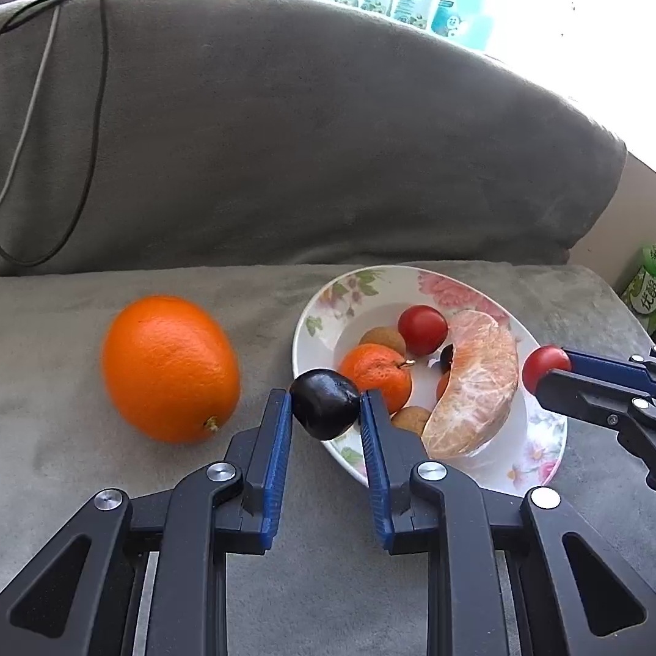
Which way the grey couch backrest at (x=272, y=141) moves to reach the red cherry tomato at (x=546, y=368), left or right in the image: right.
the depth move for the peeled pomelo wedge at (x=474, y=386) to reach the dark plum at (x=325, y=402), relative to the camera, is closer
the depth move for the red cherry tomato at (x=546, y=368) to reach the grey couch backrest at (x=272, y=141), relative to the camera, is farther
Since the dark plum at (x=325, y=402) won't move, the red cherry tomato at (x=546, y=368) must go to the left in the image to meet it.
In the frame, the large orange at (x=171, y=368) relative to the dark plum at (x=325, y=402) is on the left.
Along the image's vertical axis, the grey couch backrest at (x=272, y=141) is displaced from the dark plum at (x=325, y=402) in this direction: up.
The peeled pomelo wedge at (x=474, y=386) is offset from the floral white plate at (x=542, y=440), in the camera's directions, by 6 cm left, 4 cm up and 2 cm back.
